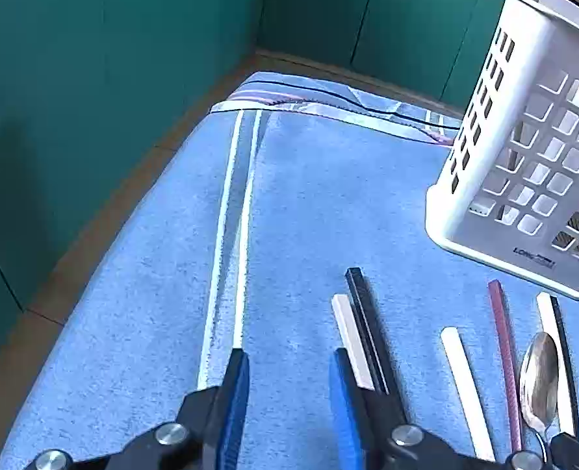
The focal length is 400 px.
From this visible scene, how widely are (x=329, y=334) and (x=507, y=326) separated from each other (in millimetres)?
112

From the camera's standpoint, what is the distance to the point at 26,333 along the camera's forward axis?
1.962ft

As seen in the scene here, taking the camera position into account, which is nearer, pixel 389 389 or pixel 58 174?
pixel 389 389

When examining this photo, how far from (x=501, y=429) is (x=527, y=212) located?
12.5 centimetres

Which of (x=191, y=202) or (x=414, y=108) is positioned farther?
(x=414, y=108)

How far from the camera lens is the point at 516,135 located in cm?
18.0

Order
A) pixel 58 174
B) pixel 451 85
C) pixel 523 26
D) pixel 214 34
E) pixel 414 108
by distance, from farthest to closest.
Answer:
pixel 451 85, pixel 214 34, pixel 58 174, pixel 414 108, pixel 523 26

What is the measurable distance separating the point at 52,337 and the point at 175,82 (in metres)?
0.710

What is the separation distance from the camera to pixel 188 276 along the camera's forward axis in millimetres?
191

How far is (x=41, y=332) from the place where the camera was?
61.0cm

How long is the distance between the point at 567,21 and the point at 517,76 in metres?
0.041

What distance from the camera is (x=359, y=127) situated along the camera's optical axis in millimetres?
317

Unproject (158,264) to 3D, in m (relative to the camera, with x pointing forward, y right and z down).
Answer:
(0.193, -0.065, 0.014)

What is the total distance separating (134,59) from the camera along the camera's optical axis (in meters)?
0.750

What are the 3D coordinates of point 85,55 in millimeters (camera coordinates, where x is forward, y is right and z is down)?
(580, -351, -317)

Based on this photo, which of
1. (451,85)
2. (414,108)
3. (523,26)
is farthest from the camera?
(451,85)

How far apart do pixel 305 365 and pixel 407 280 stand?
0.082 meters

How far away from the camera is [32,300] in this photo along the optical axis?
25.08 inches

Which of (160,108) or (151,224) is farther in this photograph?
(160,108)

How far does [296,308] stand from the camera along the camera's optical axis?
19.0cm

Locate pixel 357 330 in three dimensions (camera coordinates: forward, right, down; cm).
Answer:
(18.5, 3.2, 4.5)

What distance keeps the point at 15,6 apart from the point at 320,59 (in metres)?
1.457

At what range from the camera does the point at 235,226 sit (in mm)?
220
